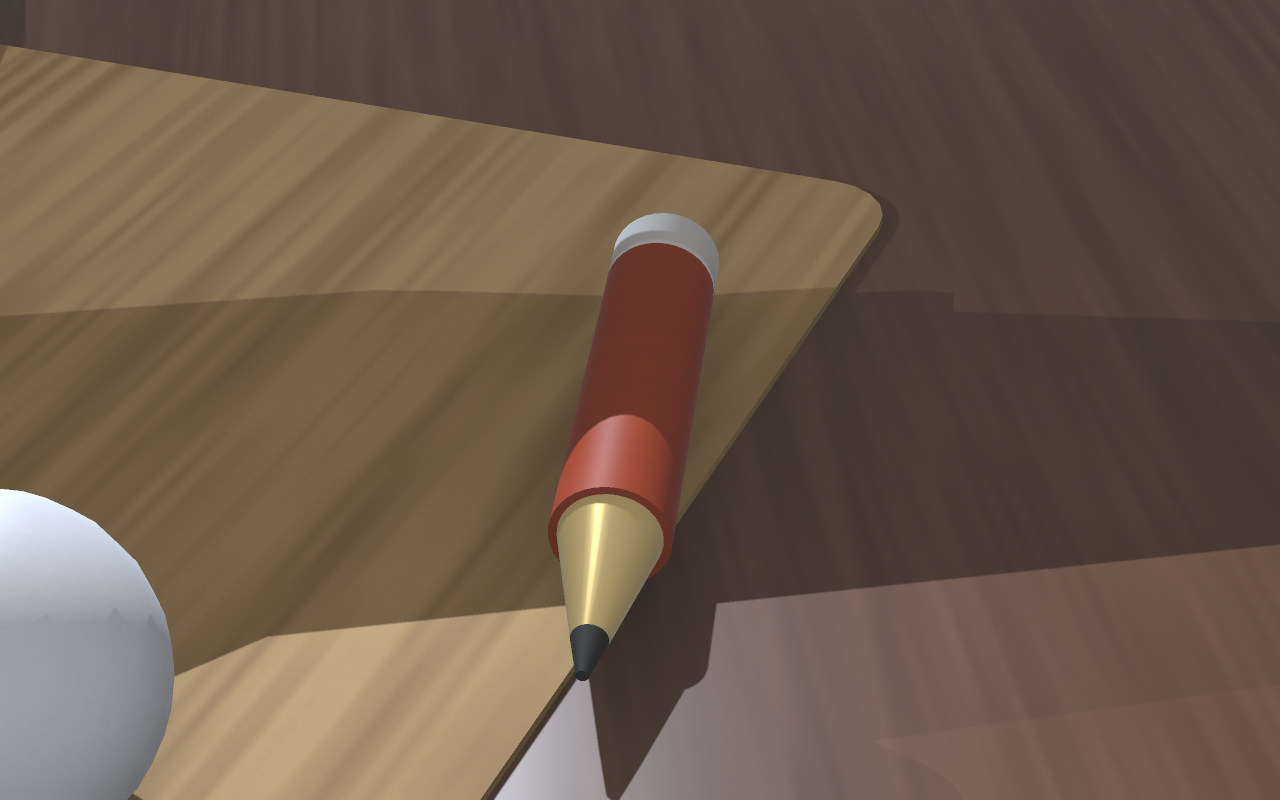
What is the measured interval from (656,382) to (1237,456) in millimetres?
80

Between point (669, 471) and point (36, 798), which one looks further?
point (669, 471)

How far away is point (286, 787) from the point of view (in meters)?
0.282

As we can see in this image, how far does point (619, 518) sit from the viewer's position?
0.299 m

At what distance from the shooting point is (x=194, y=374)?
14.05 inches

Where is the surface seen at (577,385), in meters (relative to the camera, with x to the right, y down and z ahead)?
(-0.009, -0.002, 0.349)

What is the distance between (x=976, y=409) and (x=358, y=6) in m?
0.179

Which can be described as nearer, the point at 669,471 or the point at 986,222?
the point at 669,471

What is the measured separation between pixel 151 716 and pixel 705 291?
0.117 meters

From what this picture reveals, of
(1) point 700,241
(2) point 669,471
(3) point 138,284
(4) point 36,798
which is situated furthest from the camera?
(3) point 138,284

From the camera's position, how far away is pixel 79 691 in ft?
0.830

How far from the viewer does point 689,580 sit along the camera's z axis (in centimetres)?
31.2

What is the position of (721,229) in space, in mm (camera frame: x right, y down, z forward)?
(13, -27, 383)

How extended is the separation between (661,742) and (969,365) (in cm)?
9.0

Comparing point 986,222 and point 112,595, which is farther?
point 986,222

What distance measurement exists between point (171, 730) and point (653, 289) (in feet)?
0.309

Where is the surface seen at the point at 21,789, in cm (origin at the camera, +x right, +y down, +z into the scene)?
(-6.5, 4.1, 25.2)

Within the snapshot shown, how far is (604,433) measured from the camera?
31.0cm

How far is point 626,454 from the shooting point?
1.005 ft

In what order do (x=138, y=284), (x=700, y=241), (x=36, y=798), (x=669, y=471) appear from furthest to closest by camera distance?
(x=138, y=284) > (x=700, y=241) > (x=669, y=471) > (x=36, y=798)

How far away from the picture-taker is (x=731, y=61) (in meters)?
0.435

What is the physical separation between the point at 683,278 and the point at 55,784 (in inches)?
5.00

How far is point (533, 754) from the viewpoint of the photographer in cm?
28.6
